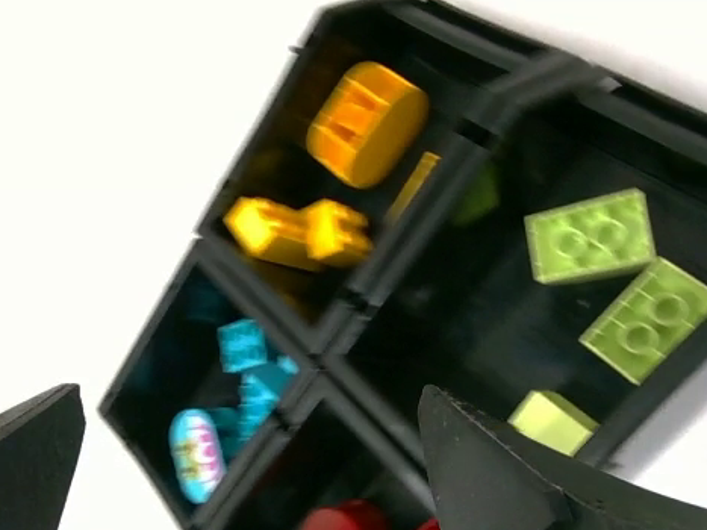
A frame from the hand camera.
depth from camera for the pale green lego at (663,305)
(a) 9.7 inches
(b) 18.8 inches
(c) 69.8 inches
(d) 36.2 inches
(a)
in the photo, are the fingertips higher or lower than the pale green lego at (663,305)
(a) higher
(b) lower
(b)
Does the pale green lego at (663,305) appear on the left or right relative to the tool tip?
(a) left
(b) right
(b)
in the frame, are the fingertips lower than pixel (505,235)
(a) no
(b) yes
(b)
